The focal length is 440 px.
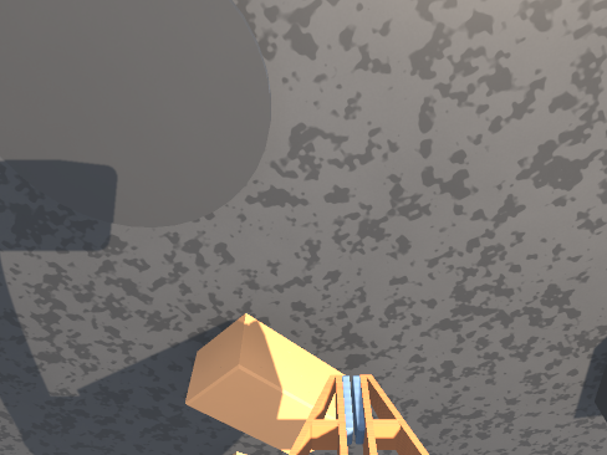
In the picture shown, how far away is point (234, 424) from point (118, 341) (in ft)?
0.221

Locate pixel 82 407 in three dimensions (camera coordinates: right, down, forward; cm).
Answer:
(-12.0, 9.8, 24.1)

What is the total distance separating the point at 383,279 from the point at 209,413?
0.096 metres

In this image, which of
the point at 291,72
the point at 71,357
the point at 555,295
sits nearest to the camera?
the point at 291,72

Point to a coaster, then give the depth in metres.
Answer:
(127,98), 0.138 metres

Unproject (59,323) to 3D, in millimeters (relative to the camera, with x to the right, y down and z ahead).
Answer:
(-112, 44, 203)

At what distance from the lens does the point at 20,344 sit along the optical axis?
211 mm

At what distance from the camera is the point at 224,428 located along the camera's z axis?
0.833 feet

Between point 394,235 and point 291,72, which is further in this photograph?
point 394,235

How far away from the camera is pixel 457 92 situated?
14.2 centimetres

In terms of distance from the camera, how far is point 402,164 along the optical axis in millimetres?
157

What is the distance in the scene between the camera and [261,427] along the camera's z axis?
0.200 meters

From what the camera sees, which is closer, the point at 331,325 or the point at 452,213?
the point at 452,213

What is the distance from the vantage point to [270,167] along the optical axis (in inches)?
6.18

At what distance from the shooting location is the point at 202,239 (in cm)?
17.5

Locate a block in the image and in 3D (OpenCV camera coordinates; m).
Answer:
(259,383), at (-0.018, 0.064, 0.181)

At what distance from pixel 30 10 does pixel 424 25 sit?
0.368 ft

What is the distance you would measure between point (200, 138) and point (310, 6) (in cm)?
5.3

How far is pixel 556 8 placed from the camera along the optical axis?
0.418ft
